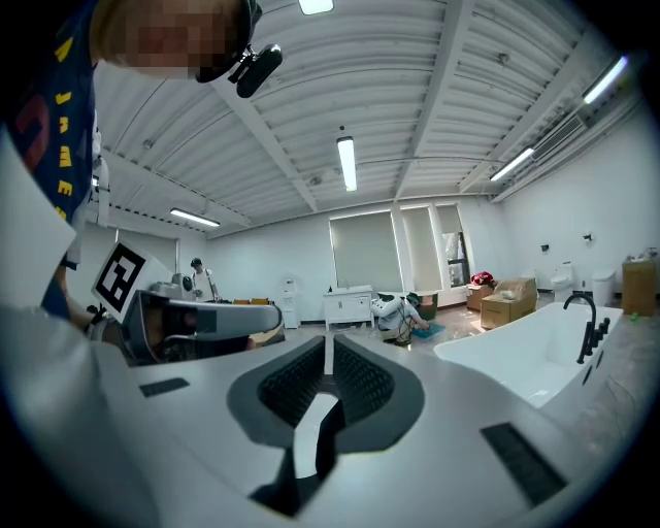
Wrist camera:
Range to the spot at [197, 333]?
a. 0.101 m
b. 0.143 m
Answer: a
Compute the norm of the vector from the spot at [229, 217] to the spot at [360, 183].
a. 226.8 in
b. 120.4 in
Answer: b
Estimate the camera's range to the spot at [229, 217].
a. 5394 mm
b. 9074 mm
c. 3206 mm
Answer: c
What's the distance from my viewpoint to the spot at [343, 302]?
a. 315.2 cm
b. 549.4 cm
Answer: a
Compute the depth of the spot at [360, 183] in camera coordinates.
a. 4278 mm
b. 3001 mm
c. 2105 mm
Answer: b
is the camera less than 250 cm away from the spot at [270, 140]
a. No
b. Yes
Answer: b
